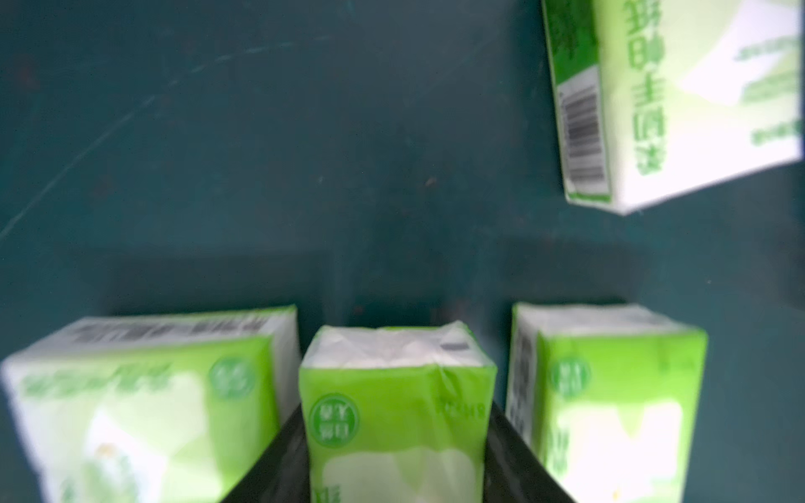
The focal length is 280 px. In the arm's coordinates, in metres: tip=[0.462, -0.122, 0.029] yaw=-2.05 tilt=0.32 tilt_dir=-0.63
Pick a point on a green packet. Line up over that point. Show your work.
Green packet: pixel (393, 361)
Going straight down, the gripper lands at: (399, 404)
Offset right in the picture: about -0.002 m
Offset up in the picture: about 0.026 m
Picture right, in the arm's axes = (cos(yaw), sin(yaw)) = (cos(-2.05), sin(-2.05)) = (-0.461, -0.887)
Picture up, in the arm's axes = (-sin(yaw), cos(yaw)) = (0.887, -0.461)
Move = offset right * picture right + offset up * picture up = -0.002 * (-0.461, -0.887) + 0.026 * (0.887, -0.461) = (0.024, -0.010) m
Target = tip + move = (0.462, -0.122) + (0.024, -0.010) = (0.486, -0.132) m
Length of the move = sqrt(0.024^2 + (-0.010)^2) = 0.026 m
Lined up to begin with (within 0.02 m)? 0.026 >= 0.02, so no
